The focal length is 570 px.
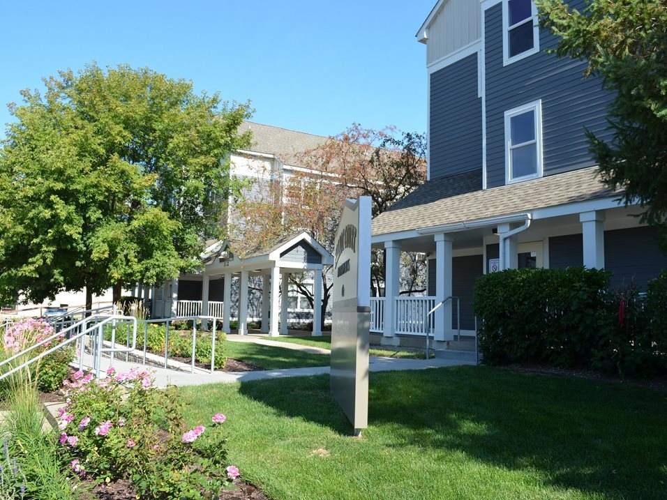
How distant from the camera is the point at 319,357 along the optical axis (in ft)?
39.9

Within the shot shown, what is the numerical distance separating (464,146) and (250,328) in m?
13.7

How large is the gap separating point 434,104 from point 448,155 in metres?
1.73

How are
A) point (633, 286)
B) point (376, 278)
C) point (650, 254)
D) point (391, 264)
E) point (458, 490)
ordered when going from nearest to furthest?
point (458, 490), point (633, 286), point (650, 254), point (391, 264), point (376, 278)

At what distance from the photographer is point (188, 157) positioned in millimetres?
18375

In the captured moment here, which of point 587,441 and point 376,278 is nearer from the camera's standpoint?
point 587,441

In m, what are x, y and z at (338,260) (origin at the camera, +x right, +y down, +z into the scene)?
(0.07, 0.14, 7.40)

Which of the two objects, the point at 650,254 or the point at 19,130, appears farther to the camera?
the point at 19,130

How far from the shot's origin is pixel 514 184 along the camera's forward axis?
550 inches

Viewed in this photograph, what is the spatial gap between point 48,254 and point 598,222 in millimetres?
14369

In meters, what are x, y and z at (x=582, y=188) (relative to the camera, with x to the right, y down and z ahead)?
(5.02, -1.24, 11.41)

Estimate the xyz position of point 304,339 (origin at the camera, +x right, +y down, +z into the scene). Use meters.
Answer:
(-0.94, 2.90, 18.34)

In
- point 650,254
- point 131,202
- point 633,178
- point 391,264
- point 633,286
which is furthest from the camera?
point 131,202

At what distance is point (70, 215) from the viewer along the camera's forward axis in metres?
15.7

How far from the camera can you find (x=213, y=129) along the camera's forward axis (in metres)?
19.1

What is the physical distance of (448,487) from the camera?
3.96m

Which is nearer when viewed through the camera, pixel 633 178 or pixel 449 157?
pixel 633 178

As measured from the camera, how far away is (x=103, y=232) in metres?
15.9

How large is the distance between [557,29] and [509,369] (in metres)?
5.23

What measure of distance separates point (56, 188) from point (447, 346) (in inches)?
434

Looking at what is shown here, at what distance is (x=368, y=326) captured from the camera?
5.39m

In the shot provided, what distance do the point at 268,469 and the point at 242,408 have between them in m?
2.14

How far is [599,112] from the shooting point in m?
12.3
